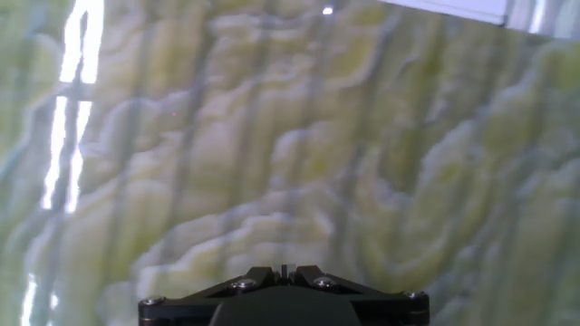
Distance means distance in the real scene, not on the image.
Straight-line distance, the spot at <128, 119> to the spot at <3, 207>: 107mm.
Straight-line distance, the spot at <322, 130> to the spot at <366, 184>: 49mm.
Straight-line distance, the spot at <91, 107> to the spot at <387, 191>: 212mm.
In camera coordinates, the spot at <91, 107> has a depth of 281mm.
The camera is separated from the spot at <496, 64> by 280mm.
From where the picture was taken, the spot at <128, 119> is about 281mm away.
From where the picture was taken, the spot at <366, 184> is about 286mm away.
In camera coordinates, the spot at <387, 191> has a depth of 286mm.
